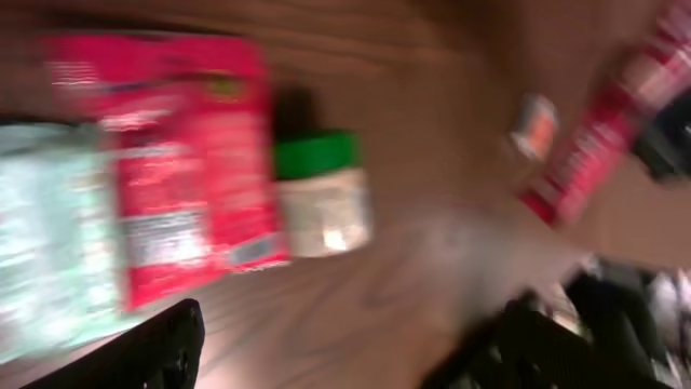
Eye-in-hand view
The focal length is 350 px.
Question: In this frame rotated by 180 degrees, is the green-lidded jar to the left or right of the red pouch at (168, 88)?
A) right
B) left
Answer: B) left

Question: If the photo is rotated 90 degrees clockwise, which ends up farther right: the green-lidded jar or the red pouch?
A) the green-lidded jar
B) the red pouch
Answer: B) the red pouch

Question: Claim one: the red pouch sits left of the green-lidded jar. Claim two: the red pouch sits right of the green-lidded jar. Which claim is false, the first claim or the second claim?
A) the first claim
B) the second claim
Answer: B) the second claim

